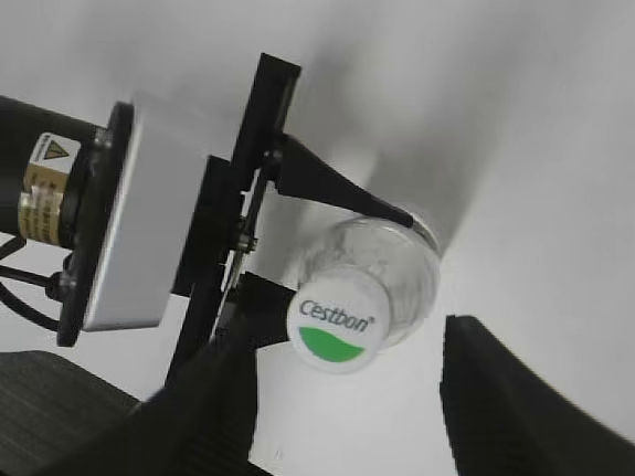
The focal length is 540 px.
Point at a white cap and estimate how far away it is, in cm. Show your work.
Position in the image: (339, 309)
Edges: (308, 361), (372, 276)
Size in pixels = sqrt((372 - 308)^2 + (361 - 276)^2) = 106 px
True size ≈ 3.5 cm
Distance = focal length * true size / size in pixels = 540 * 3.5 / 106 = 17.8 cm
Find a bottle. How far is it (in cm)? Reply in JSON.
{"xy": [369, 275], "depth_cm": 18.2}
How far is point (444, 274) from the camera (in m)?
0.341
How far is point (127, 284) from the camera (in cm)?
17.1
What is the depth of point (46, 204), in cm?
22.5
